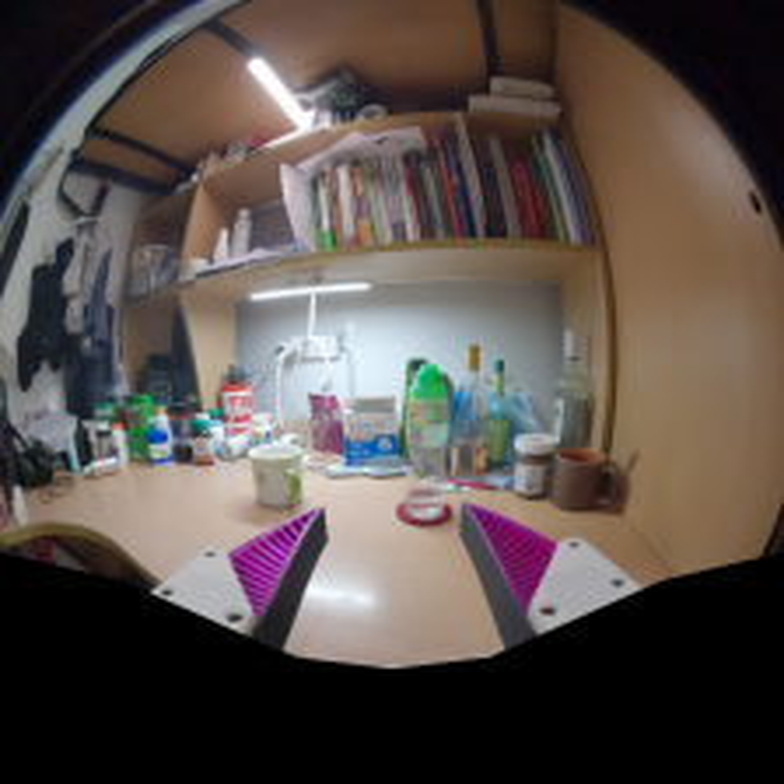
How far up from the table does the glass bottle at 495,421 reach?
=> 22.7 centimeters
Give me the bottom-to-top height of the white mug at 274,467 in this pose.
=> 9.0 centimeters
